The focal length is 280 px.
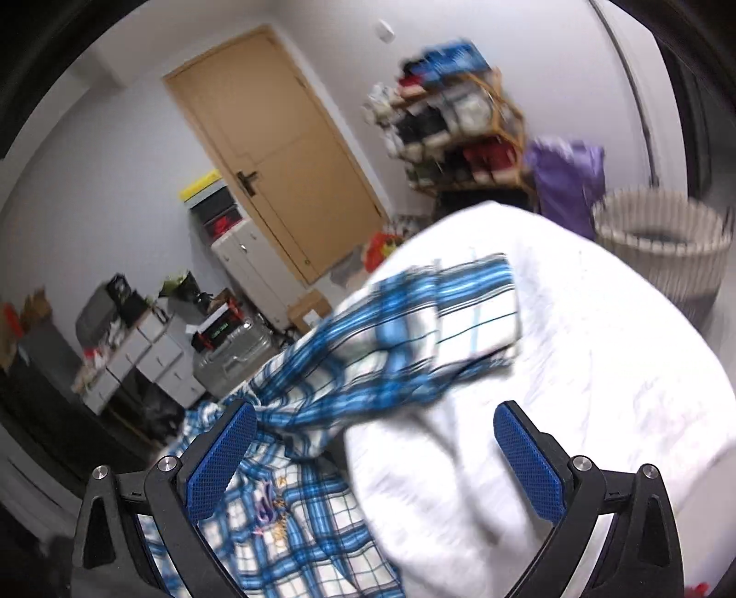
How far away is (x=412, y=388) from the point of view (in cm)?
15.6

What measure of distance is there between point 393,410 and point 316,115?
7.250 ft

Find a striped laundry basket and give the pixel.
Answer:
(667, 244)

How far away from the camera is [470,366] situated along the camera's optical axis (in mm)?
141

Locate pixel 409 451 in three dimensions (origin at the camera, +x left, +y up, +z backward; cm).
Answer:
(-1.9, -7.8, -15.8)

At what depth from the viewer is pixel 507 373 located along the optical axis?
13.1 cm

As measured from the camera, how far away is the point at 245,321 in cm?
133.0

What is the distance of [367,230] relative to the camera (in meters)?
2.203

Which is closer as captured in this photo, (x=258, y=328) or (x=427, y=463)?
(x=427, y=463)

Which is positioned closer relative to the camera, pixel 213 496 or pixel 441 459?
pixel 213 496

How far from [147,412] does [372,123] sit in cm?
223.1

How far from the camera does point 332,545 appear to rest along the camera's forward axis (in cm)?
26.7

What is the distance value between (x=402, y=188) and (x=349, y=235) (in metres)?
0.566

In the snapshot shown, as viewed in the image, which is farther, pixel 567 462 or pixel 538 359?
pixel 538 359

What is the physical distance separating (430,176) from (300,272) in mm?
1256

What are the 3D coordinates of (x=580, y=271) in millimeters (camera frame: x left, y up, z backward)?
(-126, 31, -140)

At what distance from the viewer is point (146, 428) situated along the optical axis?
4.699ft

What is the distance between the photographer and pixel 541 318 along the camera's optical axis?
0.136 metres
